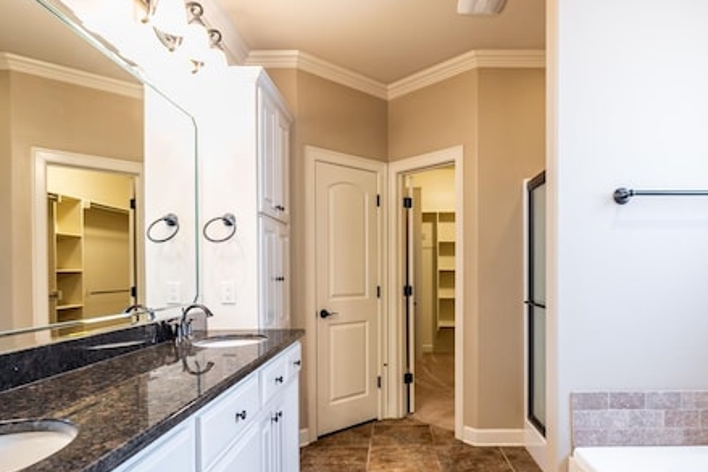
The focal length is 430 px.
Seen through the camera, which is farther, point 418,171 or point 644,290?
point 418,171

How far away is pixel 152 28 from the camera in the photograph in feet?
6.88

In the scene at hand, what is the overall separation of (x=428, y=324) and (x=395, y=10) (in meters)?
4.18

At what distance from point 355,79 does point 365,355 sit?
2.04m

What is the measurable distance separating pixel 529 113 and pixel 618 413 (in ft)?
6.60

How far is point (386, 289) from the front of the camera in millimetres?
3284

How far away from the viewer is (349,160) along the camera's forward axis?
3.20m

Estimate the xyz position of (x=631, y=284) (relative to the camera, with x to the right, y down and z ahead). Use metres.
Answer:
(1.09, 0.19, 1.55)

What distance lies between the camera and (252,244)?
2.28 meters

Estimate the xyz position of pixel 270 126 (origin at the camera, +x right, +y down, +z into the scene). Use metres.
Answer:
(-0.45, -0.60, 2.54)

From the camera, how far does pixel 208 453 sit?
1170 millimetres

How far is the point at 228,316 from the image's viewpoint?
228cm

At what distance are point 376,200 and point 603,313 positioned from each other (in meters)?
2.03

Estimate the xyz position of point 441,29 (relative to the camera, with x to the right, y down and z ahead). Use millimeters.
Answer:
(546, -1232, 2676)

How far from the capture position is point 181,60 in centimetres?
224

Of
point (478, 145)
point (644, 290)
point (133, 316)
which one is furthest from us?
point (478, 145)

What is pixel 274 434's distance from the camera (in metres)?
1.82

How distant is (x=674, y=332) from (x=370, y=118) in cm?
249

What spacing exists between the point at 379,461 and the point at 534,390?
1052 mm

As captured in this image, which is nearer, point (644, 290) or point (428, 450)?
point (644, 290)

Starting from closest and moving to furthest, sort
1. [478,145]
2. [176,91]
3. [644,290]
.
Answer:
[644,290] → [176,91] → [478,145]

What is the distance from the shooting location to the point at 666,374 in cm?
151

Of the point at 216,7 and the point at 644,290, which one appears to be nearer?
the point at 644,290
